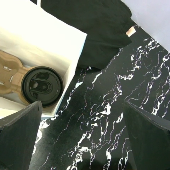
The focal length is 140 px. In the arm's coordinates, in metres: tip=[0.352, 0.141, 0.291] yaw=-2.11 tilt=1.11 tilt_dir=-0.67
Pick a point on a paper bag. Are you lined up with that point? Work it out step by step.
Paper bag: pixel (22, 32)
Where the gripper would land, going straight down: (58, 113)
Offset right in the picture: about -0.085 m
Offset up in the picture: about 0.133 m
Picture right, in the arm's axes = (cos(yaw), sin(yaw)) = (cos(-2.11), sin(-2.11)) = (-0.513, -0.858)
Picture up, in the arm's axes = (-sin(yaw), cos(yaw)) = (0.858, -0.513)
Move = offset right * picture right + offset up * picture up = -0.085 * (-0.513, -0.858) + 0.133 * (0.858, -0.513) = (0.158, 0.005) m
Goal = tip + move = (0.352, 0.141) + (0.158, 0.005) = (0.510, 0.146) m
Distance to move = sqrt(0.158^2 + 0.005^2) = 0.158 m
Lined up (within 0.02 m)? 0.158 >= 0.02, so no
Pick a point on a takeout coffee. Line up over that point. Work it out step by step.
Takeout coffee: pixel (42, 86)
Where the gripper would land, going straight down: (58, 113)
Offset right in the picture: about -0.047 m
Offset up in the picture: about 0.051 m
Picture right, in the arm's axes = (cos(yaw), sin(yaw)) = (cos(-2.11), sin(-2.11)) = (-0.513, -0.858)
Picture up, in the arm's axes = (-sin(yaw), cos(yaw)) = (0.858, -0.513)
Move = offset right * picture right + offset up * picture up = -0.047 * (-0.513, -0.858) + 0.051 * (0.858, -0.513) = (0.068, 0.014) m
Goal = tip + move = (0.352, 0.141) + (0.068, 0.014) = (0.420, 0.155) m
Distance to move = sqrt(0.068^2 + 0.014^2) = 0.069 m
Lined up to begin with (within 0.02 m)? 0.069 >= 0.02, so no
